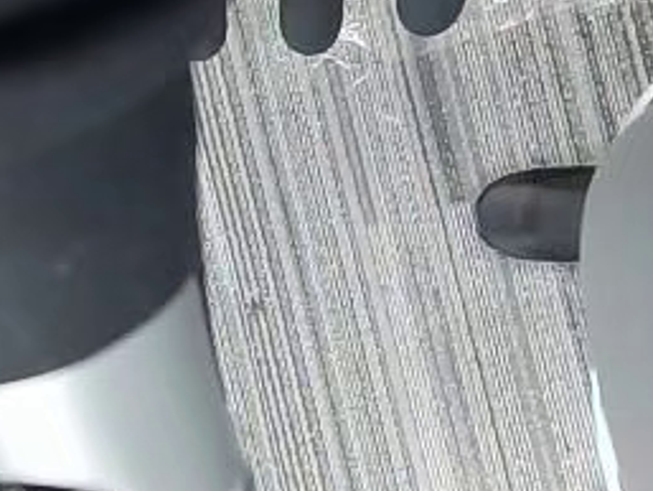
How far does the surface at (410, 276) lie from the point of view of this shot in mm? 608 mm.
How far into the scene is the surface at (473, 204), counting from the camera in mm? 595 mm.
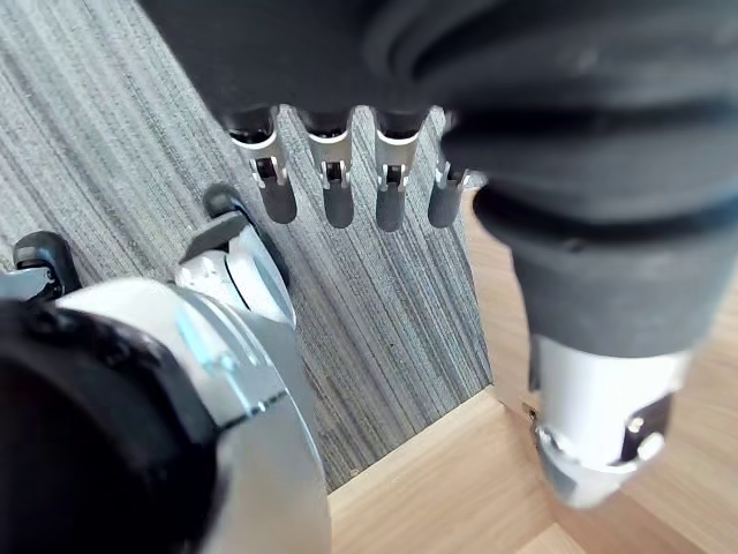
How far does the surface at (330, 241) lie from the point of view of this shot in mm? 622 mm.
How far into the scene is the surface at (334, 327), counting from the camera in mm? 650 mm.
